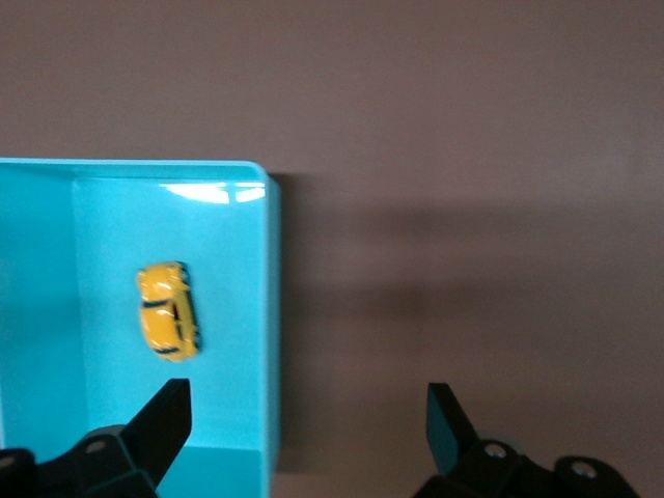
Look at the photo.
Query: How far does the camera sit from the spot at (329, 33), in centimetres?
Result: About 39.1 cm.
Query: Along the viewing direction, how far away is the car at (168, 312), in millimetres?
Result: Roughly 398 mm from the viewpoint.
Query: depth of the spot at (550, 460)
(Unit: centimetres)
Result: Around 43.6 cm.
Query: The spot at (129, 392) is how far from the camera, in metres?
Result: The depth is 0.450 m.
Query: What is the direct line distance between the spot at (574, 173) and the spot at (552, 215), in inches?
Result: Roughly 1.8 in in a straight line.
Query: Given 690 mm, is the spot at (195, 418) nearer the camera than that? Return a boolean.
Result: true
